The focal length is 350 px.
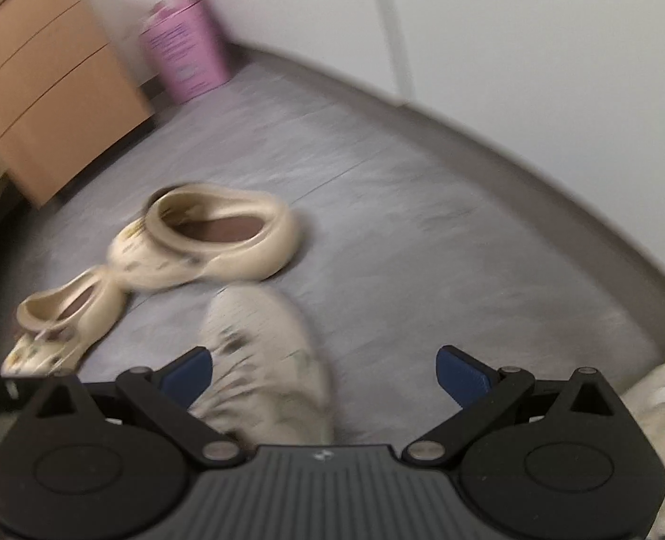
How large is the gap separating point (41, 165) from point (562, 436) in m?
1.005

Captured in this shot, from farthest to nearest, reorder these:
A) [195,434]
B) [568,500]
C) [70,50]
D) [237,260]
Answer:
[70,50]
[237,260]
[195,434]
[568,500]

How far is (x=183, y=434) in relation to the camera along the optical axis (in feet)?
0.198

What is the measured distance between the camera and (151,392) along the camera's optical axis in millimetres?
75

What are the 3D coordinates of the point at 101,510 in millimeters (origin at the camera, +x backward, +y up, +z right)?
(-36, -38, -36)

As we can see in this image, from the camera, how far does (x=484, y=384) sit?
0.090 metres

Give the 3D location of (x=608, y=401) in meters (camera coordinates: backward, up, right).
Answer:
(-0.065, -0.034, 0.071)

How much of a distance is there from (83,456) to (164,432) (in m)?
0.019

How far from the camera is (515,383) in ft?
0.266

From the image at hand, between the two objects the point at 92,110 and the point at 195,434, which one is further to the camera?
the point at 92,110

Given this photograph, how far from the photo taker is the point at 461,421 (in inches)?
2.63

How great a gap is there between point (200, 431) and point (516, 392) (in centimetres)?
7.6

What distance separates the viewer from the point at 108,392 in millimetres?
75

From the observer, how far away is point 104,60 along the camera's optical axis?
57.3cm

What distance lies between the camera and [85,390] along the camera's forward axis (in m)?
0.069

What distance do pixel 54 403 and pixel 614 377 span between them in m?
0.359

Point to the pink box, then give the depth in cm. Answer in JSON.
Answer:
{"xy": [187, 54], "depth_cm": 75.8}

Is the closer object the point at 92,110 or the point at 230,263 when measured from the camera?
the point at 230,263
